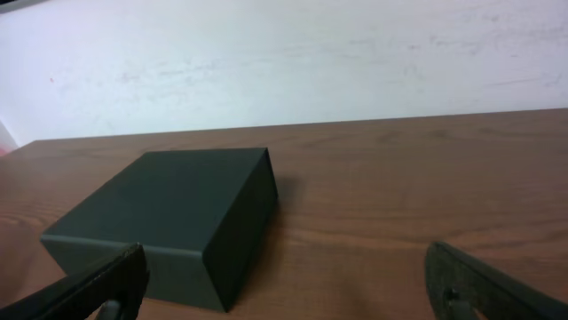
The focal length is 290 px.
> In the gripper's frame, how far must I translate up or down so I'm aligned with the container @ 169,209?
Down 9.7 centimeters.
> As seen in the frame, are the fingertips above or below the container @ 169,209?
Below.
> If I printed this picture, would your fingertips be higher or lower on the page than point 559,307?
Higher.
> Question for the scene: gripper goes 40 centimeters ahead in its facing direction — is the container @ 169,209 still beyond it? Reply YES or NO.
NO.
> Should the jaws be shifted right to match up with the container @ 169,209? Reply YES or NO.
NO.
